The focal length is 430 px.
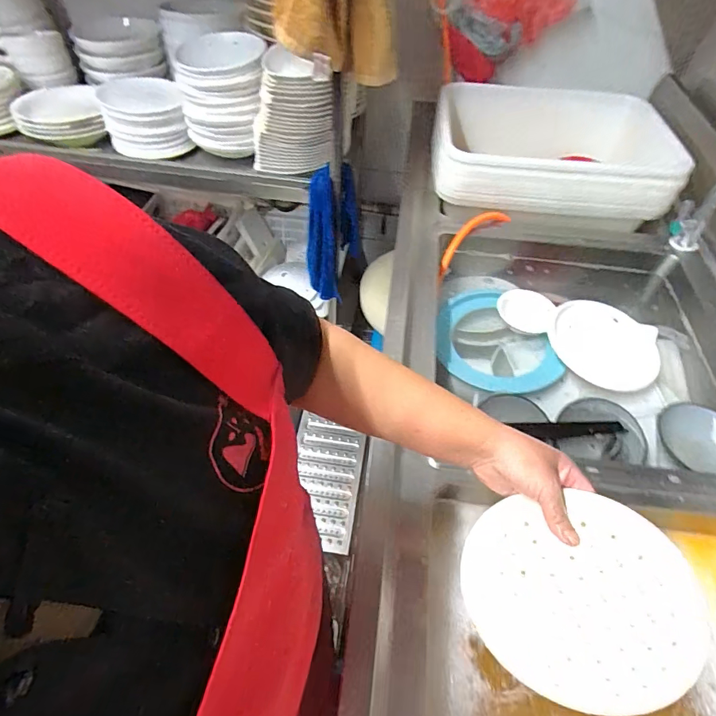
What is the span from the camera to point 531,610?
419 mm

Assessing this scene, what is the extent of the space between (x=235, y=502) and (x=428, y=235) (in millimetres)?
844

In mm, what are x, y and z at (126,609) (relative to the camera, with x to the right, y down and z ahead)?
(-101, 109, 188)

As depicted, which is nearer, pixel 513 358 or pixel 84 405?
pixel 84 405

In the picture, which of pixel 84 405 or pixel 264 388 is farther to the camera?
pixel 264 388

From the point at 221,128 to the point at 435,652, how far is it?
113.9 centimetres

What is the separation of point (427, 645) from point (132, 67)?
1.469 m

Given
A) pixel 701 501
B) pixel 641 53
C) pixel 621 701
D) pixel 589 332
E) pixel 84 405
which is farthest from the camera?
pixel 641 53

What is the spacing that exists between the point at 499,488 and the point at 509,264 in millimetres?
652

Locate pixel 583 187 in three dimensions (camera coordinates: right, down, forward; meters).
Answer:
(0.482, -0.364, 0.918)

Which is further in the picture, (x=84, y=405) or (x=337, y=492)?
(x=337, y=492)

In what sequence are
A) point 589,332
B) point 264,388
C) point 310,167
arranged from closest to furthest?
point 264,388, point 589,332, point 310,167

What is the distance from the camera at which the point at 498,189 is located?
95.1cm

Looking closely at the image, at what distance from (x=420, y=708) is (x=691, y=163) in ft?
3.465

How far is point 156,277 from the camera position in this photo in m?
0.231

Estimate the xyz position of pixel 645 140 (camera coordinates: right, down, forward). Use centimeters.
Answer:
(76.0, -57.5, 113.7)

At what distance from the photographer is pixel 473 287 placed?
0.926 m

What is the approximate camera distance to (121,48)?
3.920ft

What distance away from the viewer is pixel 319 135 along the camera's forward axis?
1009 millimetres

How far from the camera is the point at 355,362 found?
411mm

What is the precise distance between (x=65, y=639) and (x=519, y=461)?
350mm

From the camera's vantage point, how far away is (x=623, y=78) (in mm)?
1289

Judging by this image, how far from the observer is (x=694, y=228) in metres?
0.879
